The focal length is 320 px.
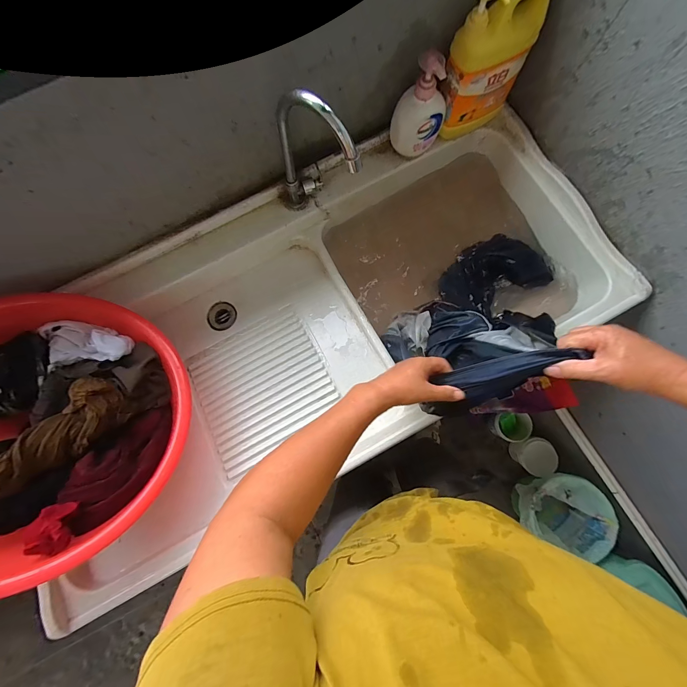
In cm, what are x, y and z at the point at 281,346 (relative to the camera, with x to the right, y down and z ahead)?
(-12.9, 0.7, 66.1)

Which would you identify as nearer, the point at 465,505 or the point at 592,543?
the point at 465,505

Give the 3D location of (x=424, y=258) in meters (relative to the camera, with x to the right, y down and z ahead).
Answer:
(0.192, -0.201, 0.745)

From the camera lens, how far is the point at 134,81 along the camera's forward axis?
38.0 cm

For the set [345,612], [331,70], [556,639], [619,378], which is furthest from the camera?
[331,70]

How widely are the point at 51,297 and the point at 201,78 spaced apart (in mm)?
442

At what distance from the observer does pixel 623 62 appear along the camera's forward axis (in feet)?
1.542

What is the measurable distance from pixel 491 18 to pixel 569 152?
273mm

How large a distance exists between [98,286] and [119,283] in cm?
3.5

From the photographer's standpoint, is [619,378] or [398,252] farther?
[398,252]

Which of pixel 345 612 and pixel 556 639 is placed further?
pixel 345 612

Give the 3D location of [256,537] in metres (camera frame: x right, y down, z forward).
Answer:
(-0.072, 0.161, 0.261)

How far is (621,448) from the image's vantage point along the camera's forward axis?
883mm

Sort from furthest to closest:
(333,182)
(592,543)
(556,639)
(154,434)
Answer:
(592,543) > (333,182) > (154,434) > (556,639)

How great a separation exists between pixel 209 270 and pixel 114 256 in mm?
172

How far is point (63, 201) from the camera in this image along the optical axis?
48.2cm

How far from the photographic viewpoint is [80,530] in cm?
48.5

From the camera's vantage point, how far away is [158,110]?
1.382 ft

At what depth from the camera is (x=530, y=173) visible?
2.164 ft

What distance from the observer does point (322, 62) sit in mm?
473

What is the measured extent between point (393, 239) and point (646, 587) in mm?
1187

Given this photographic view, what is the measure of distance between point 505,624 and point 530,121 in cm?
81.3

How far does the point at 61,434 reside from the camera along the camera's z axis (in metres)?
0.490
